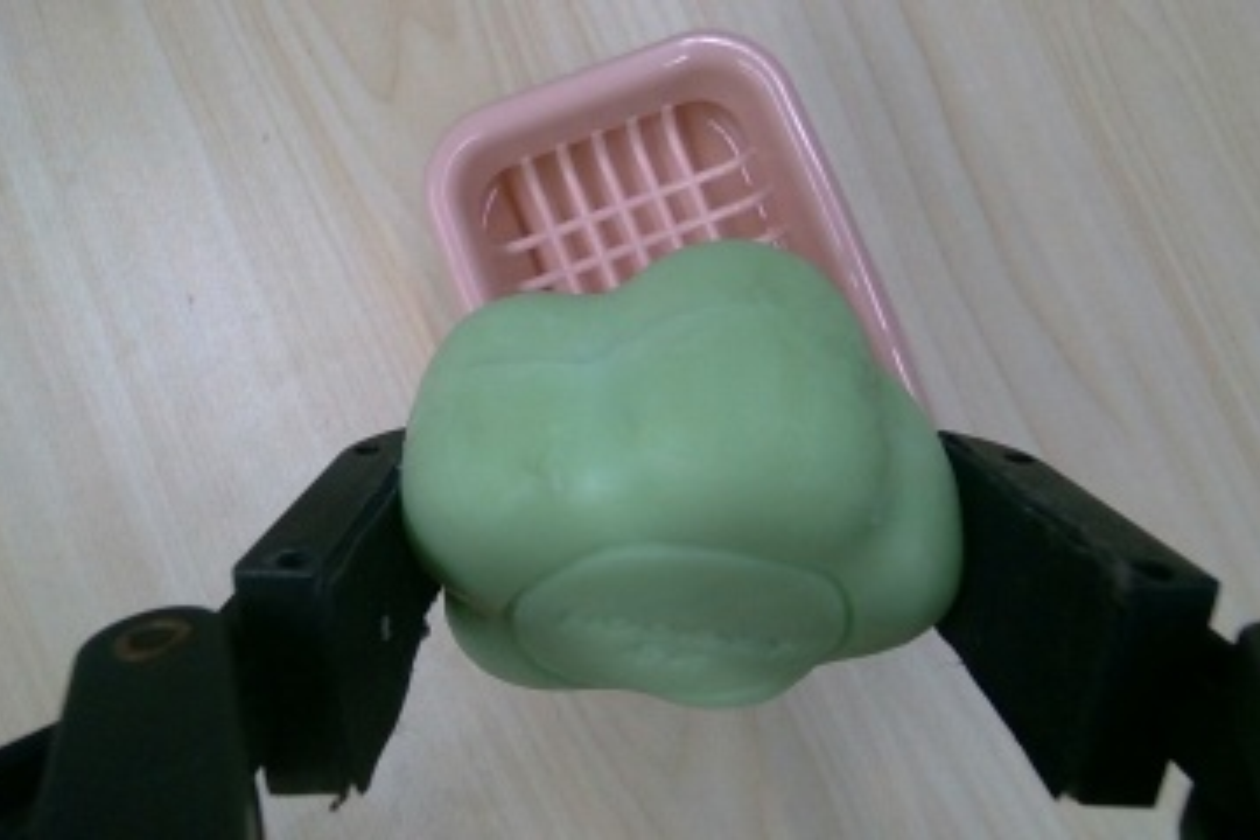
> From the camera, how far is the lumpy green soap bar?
Around 6.7 centimeters.
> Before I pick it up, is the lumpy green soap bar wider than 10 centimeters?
No.
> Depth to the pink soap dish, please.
Around 17.5 centimeters.
